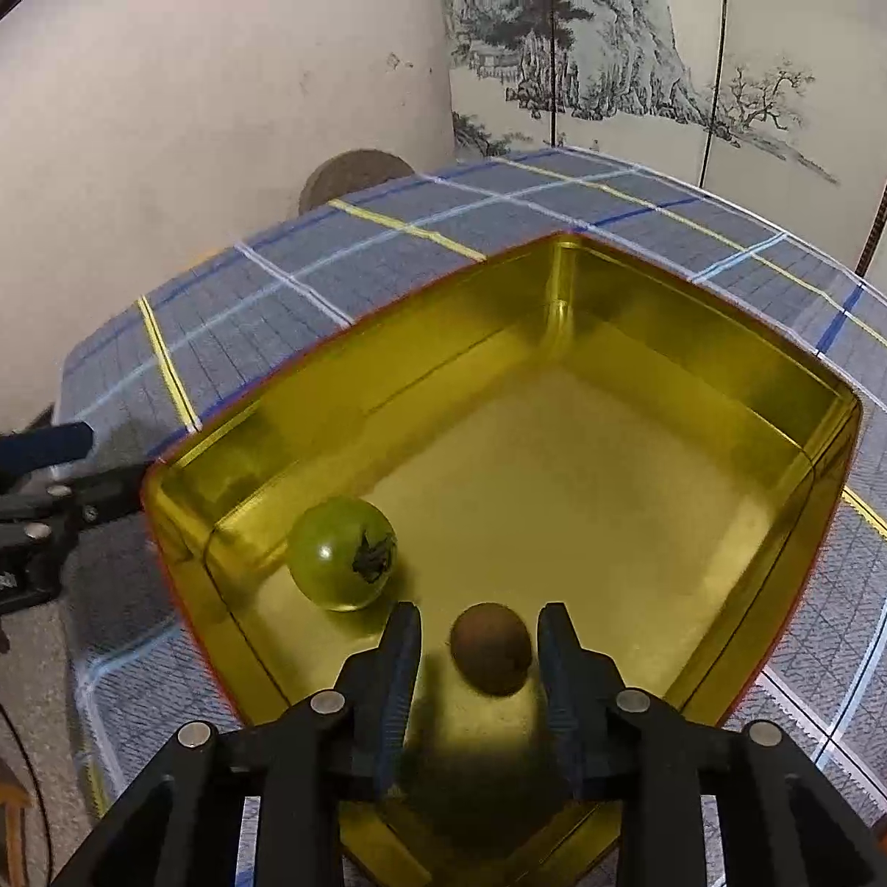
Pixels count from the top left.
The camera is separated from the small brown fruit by 5.1 in.
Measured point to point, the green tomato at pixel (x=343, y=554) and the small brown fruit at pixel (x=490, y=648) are 2.0 in apart.
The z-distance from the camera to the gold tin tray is 6.8 in.
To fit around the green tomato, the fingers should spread 1.4 in.
